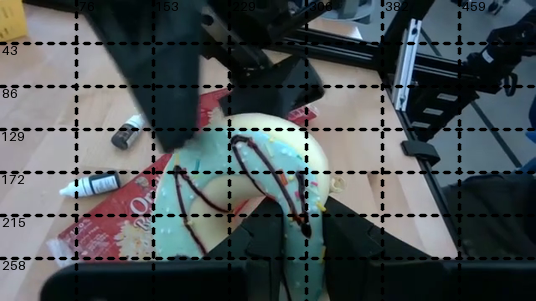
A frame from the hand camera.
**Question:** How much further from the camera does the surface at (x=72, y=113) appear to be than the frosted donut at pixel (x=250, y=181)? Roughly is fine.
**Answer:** 22 cm

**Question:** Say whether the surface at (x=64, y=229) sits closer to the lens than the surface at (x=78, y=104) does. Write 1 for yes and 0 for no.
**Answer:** 1

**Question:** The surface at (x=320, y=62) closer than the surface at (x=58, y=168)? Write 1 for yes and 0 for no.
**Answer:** 0

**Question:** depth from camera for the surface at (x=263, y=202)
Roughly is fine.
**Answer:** 9 cm

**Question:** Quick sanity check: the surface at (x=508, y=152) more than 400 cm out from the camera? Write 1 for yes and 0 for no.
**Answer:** 0

